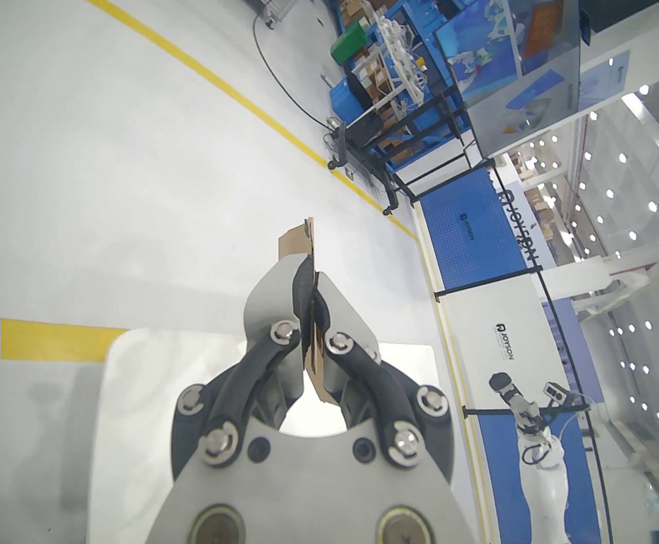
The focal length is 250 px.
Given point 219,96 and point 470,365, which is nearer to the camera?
point 219,96

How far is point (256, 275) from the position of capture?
119.0 cm

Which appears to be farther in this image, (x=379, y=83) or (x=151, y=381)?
(x=379, y=83)

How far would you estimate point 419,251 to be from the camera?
132.97 inches

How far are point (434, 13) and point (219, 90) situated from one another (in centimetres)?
257.1

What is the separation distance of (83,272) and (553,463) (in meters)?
1.407

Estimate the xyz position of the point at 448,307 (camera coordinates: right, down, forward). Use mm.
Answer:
(1726, 401, 3153)

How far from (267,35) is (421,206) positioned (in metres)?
2.856

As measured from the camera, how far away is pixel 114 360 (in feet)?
0.789

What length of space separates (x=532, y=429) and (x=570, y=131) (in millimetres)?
4948

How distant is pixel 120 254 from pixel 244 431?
0.974 m

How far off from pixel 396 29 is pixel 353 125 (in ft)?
3.488

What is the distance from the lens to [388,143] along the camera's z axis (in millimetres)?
2635

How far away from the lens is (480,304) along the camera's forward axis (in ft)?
9.461

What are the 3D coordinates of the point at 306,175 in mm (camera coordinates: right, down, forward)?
(-60, -732, 1794)

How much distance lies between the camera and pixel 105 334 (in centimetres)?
71.0

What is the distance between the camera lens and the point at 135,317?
0.780 metres

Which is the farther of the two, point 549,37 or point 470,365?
point 470,365

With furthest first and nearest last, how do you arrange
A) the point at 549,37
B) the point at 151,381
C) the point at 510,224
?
the point at 510,224
the point at 549,37
the point at 151,381

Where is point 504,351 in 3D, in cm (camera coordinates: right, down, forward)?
(206.5, 81.7, 258.6)

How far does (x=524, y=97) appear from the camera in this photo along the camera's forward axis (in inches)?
68.80

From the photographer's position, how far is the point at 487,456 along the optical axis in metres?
2.520

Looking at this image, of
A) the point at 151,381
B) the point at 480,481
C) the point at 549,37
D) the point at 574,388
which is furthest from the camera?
the point at 480,481
